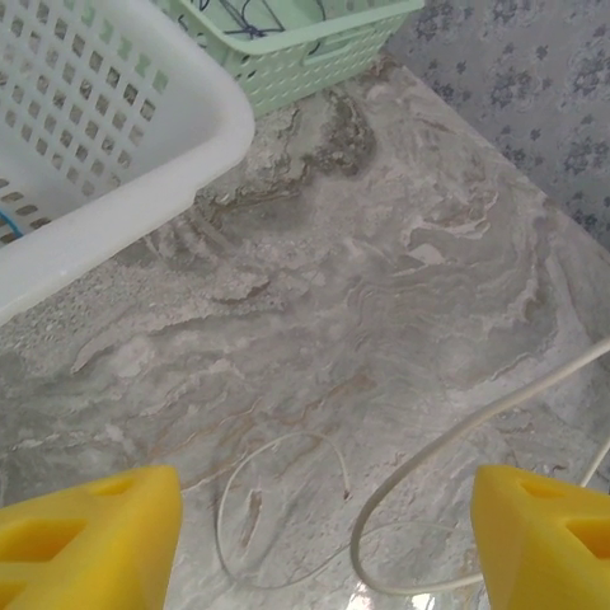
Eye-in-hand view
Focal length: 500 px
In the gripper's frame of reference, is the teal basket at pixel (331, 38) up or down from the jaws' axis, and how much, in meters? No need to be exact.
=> Up: 0.09 m
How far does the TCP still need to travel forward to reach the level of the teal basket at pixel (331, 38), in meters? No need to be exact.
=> About 0.30 m
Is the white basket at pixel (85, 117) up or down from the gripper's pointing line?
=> Up
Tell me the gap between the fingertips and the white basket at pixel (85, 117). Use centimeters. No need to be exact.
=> About 21 cm
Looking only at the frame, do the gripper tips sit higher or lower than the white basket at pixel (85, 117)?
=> Lower
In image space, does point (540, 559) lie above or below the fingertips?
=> Below
